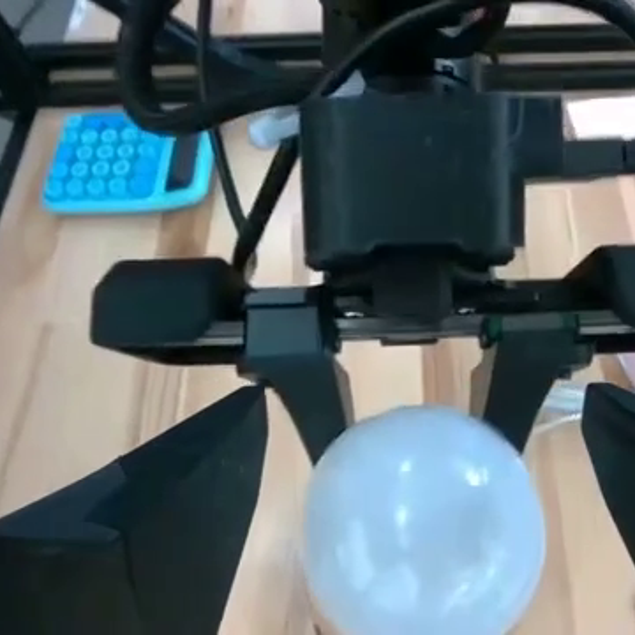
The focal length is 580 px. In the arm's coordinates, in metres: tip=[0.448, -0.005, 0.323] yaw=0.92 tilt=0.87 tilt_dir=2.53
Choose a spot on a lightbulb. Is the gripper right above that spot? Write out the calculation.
Lightbulb: pixel (427, 512)
Spot straight below the gripper: (438, 455)
Gap right in the image ≈ -0.002 m
Gap up in the image ≈ -0.012 m
Image right, in the arm's axes = (cos(yaw), sin(yaw)) = (cos(0.92), sin(0.92)) = (0.606, 0.796)
Image up, in the arm's axes = (-sin(yaw), cos(yaw)) = (-0.796, 0.606)
Move = gap right × image right + gap up × image up = -0.002 × (0.606, 0.796) + (-0.012) × (-0.796, 0.606) = (0.008, -0.009) m
Target = tip + move = (0.448, -0.005) + (0.008, -0.009) = (0.456, -0.014) m
Distance to move = √(0.008² + (-0.009)²) = 0.012 m
Lined up (within 0.02 m)? 0.012 < 0.02, so yes
